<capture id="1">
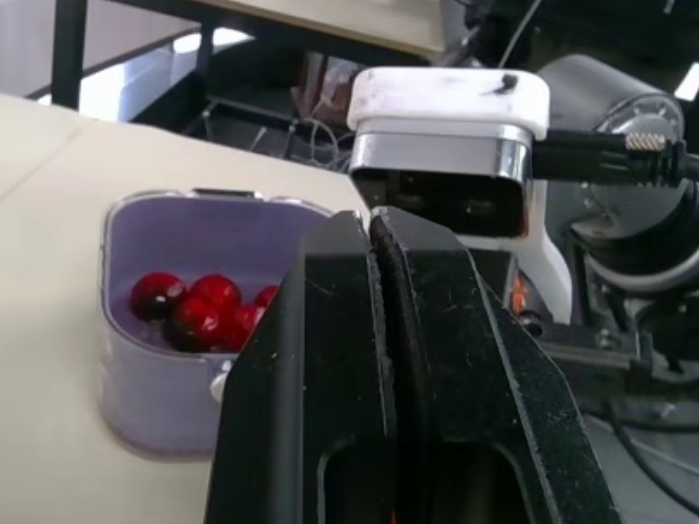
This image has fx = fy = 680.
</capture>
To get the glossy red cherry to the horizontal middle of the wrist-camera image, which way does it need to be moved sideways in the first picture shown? Right.
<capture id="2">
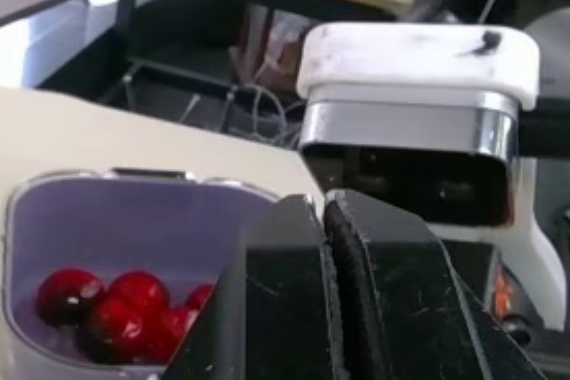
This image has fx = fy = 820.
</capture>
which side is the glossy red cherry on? Left.
